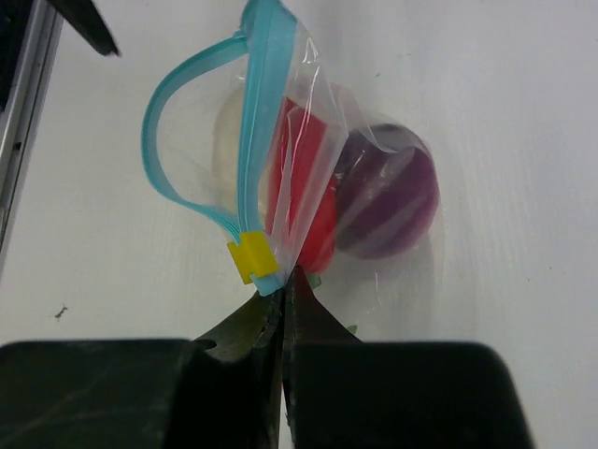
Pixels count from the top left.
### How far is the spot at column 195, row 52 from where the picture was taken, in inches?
13.5 in or so.

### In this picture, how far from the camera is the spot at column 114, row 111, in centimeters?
The depth is 35.0 cm.

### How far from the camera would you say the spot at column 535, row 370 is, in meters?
Depth: 0.210 m.

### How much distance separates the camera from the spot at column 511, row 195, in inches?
9.4 in.

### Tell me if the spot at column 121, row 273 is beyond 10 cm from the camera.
yes

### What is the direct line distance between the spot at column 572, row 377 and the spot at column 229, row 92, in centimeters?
Around 31.6 cm.

